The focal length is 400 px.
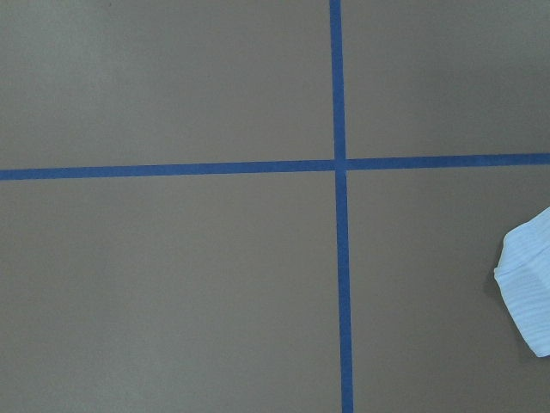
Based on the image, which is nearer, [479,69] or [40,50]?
[479,69]

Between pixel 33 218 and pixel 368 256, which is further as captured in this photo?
pixel 33 218

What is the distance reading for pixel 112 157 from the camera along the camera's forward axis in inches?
14.43

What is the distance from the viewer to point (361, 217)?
348mm

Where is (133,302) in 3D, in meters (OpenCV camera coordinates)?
(-0.128, 0.085, 0.362)

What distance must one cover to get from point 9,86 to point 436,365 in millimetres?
463

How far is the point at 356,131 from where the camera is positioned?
350 mm

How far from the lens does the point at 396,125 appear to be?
0.347m

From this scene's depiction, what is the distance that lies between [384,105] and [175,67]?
0.625ft

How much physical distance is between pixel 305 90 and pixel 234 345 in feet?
0.768

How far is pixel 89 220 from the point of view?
367 millimetres

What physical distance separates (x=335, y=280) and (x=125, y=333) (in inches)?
7.70

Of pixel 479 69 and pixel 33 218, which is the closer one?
pixel 479 69

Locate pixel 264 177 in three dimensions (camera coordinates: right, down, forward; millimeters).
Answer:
(-10, -28, 355)

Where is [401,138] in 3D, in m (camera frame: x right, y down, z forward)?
(0.110, -0.061, 0.347)

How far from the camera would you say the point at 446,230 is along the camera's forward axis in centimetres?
34.2

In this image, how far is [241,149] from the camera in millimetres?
357

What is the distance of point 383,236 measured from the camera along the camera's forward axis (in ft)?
1.136

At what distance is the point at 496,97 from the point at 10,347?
0.490 metres

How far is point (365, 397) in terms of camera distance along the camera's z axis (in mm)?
344

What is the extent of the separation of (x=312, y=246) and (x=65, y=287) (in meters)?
0.229
